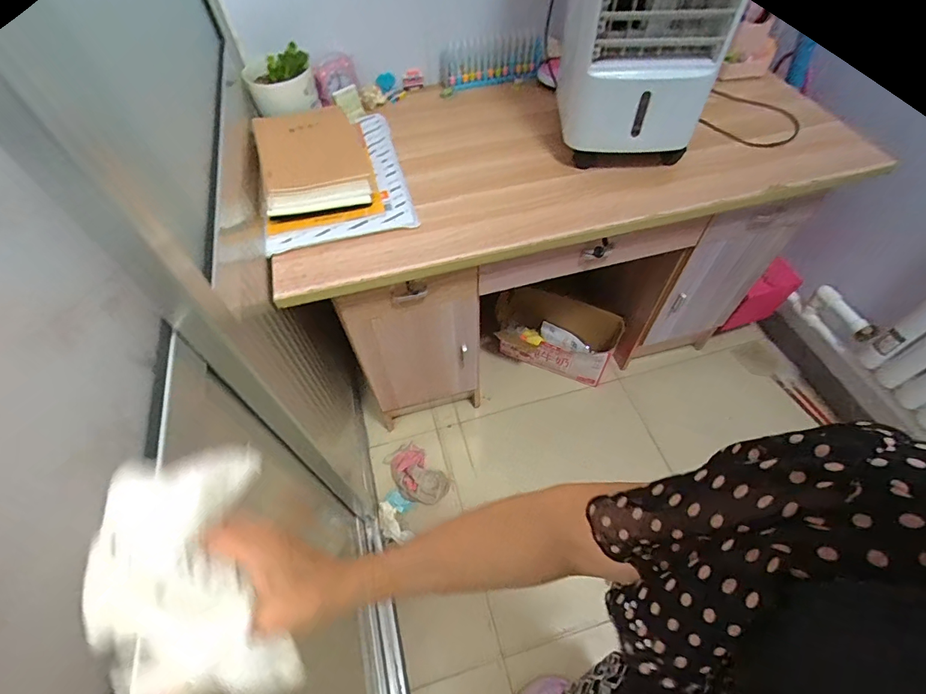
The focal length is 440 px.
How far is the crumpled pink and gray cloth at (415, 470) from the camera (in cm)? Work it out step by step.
Edge pixels: (395, 451), (439, 500)
Real size ≈ 18.6 cm
Size in the image = √((439 − 395)² + (500 − 451)²) = 66 px
Depth = focal length × real size / size in the image = 440 × 18.6 / 66 = 124.0 cm
